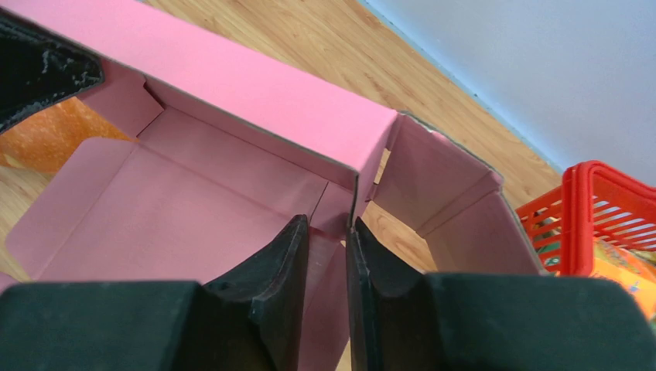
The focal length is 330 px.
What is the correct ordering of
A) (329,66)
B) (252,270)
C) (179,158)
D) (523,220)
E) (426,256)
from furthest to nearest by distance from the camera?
(329,66)
(426,256)
(523,220)
(179,158)
(252,270)

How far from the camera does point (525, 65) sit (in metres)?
0.57

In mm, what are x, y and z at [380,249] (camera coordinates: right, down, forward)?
(17, 20, 100)

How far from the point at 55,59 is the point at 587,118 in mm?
722

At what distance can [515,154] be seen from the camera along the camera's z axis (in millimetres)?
636

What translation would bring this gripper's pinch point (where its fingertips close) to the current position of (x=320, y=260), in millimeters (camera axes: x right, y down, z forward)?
(4, 17, 1)

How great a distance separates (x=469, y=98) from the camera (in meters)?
0.65

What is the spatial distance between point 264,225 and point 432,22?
2.016 feet

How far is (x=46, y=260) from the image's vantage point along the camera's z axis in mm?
153

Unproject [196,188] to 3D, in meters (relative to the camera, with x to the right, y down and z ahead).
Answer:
(-0.063, 0.003, 0.163)

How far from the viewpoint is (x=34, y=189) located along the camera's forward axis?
1.307 feet

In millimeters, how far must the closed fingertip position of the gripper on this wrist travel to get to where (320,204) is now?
13

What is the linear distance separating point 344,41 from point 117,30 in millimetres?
571

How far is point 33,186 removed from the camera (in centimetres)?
39.9

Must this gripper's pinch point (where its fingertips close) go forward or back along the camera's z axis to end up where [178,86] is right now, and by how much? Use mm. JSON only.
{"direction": "back", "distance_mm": 61}

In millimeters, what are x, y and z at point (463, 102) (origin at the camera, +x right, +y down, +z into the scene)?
(271, -158, 644)

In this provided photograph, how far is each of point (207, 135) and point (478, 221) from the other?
133 mm

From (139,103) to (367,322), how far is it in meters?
0.15

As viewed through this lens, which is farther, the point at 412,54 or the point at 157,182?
the point at 412,54

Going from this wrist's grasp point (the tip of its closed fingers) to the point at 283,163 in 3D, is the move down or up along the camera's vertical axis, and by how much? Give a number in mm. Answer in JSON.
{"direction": "up", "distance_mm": 28}

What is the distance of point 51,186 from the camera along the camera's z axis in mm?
164

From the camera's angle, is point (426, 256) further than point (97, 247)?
Yes

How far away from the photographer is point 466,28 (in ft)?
1.94

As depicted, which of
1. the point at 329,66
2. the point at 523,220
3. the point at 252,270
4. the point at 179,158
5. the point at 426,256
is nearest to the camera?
the point at 252,270

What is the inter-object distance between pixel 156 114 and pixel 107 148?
0.103 ft

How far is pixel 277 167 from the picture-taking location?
16.5 cm

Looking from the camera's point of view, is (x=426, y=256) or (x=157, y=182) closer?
(x=157, y=182)
